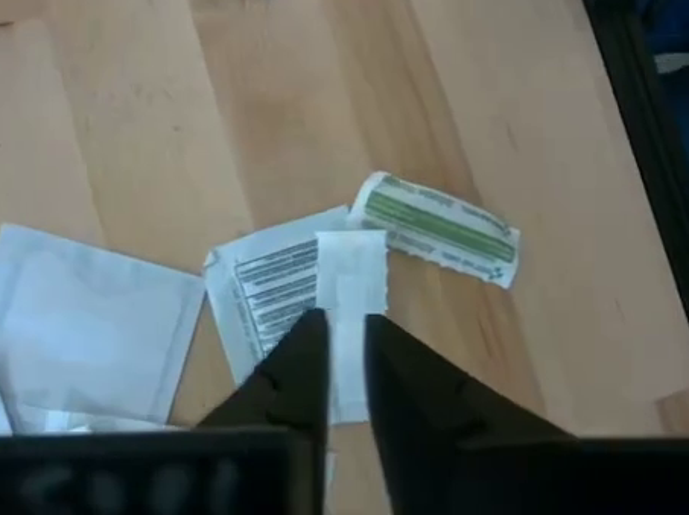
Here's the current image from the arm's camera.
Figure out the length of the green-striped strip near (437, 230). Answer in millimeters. I'd say 60 millimeters.
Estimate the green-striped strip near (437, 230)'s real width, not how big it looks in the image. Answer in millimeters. I'd estimate 24 millimeters.
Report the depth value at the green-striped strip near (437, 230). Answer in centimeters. About 16.6 centimeters from the camera.
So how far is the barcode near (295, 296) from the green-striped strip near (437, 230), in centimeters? Estimated: 5.3 centimeters.
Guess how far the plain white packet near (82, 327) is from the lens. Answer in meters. I'd estimate 0.151 meters.
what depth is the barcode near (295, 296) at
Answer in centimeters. Its depth is about 15.9 centimeters.
